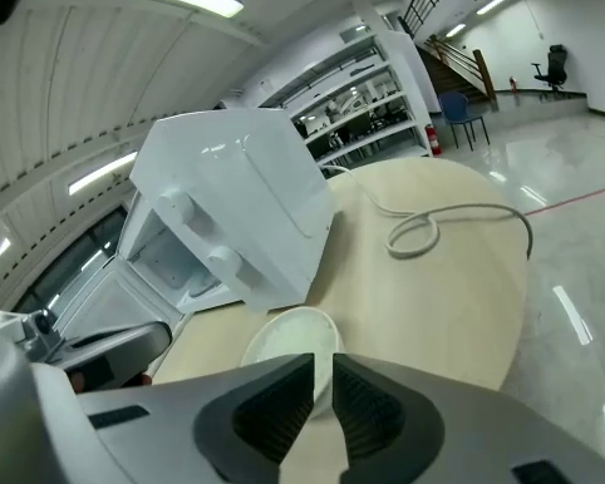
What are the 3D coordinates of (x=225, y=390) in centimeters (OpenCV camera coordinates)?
(-3.1, 5.7, 5.9)

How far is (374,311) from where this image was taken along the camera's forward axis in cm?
18.0

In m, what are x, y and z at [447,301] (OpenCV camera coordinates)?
(0.132, 0.053, 0.140)

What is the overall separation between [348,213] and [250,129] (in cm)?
25.7

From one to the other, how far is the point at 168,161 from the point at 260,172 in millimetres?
103

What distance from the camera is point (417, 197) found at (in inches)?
11.98

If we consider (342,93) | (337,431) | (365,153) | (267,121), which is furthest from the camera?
(365,153)

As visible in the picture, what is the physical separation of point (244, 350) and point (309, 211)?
23.5 centimetres

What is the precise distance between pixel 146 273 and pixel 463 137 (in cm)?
400.6

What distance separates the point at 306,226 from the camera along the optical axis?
0.279 meters

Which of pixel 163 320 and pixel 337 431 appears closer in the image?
pixel 337 431

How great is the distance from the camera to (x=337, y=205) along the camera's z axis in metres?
0.496

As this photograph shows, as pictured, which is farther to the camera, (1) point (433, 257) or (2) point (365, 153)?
(2) point (365, 153)

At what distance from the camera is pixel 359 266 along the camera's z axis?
25.0cm

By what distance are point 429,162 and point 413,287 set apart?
39.4 centimetres

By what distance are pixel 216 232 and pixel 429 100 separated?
18.600ft

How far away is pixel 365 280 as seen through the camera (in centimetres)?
22.3

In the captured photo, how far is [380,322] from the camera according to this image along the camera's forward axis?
0.166 meters

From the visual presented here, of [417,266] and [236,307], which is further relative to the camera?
[236,307]

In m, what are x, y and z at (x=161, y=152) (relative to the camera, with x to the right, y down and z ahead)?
(-0.129, -0.083, 0.148)

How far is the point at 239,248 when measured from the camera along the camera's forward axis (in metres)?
0.192

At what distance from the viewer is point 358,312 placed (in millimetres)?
191

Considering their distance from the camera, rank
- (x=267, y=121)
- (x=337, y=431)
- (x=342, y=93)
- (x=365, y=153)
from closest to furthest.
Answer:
(x=337, y=431) → (x=267, y=121) → (x=342, y=93) → (x=365, y=153)
